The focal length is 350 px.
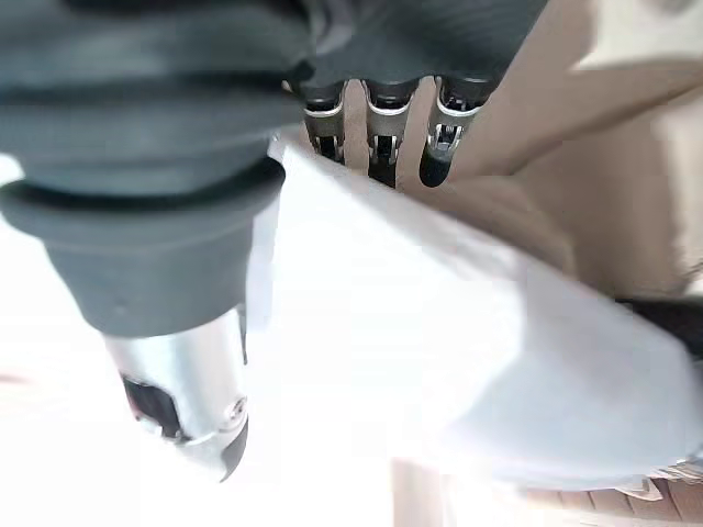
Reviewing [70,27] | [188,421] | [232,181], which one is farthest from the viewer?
[188,421]

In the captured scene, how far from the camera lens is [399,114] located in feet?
0.479

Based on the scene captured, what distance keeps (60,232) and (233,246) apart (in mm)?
36

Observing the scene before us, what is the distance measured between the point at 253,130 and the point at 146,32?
2.4cm

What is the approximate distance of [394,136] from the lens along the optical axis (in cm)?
15.6

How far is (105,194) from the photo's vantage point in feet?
0.236

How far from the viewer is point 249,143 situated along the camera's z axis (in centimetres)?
7.8

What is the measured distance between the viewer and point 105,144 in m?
0.063

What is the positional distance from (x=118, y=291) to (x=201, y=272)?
0.020 m

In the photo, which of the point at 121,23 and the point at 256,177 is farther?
the point at 256,177

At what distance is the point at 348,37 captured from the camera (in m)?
0.088

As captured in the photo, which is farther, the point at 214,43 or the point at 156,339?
the point at 156,339

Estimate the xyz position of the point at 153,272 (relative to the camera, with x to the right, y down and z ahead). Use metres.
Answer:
(-0.044, -0.002, 0.084)

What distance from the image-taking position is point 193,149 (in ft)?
0.227

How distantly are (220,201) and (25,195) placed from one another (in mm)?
39

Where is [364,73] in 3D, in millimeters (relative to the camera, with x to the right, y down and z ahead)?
(9, -63, 106)

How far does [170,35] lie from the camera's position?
5.6 cm

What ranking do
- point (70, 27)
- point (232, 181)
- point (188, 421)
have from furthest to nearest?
1. point (188, 421)
2. point (232, 181)
3. point (70, 27)

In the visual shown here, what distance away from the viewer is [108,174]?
69mm

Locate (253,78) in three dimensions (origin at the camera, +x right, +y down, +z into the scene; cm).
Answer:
(-1.6, -4.0, 6.9)

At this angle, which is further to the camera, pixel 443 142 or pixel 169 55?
pixel 443 142

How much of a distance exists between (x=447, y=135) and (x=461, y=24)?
0.063 meters
